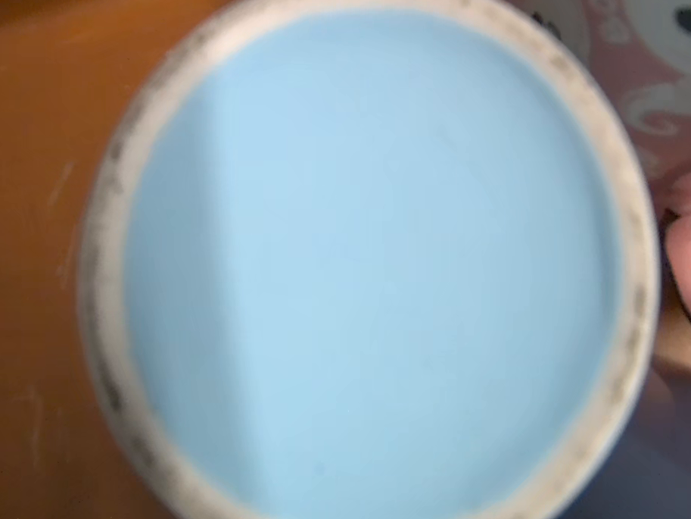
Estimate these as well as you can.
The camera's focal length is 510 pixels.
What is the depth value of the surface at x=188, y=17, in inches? It's about 6.5 inches away.
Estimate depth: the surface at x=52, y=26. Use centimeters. Roughly 17.0 centimeters from the viewpoint.
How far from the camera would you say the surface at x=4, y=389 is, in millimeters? Looks like 167 millimeters.
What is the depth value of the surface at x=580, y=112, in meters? Around 0.052 meters.
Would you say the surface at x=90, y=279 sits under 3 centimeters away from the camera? no
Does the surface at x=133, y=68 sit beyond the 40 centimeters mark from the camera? no
